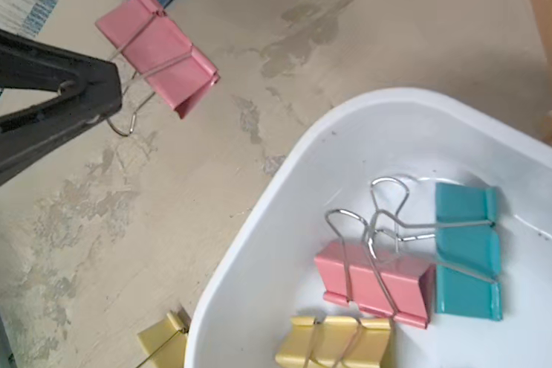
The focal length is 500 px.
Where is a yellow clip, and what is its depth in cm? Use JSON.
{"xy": [368, 367], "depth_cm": 21.5}
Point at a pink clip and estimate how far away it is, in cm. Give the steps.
Pixel: (407, 274)
Endpoints: (315, 264), (432, 296)
Size in pixels = √((432 − 315)² + (296 − 264)²) = 121 px
Real size ≈ 5.3 cm
Depth = focal length × real size ÷ size in pixels = 500 × 5.3 ÷ 121 = 21.9 cm
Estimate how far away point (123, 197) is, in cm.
38.2
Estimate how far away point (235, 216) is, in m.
0.31
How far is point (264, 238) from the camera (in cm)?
22.6
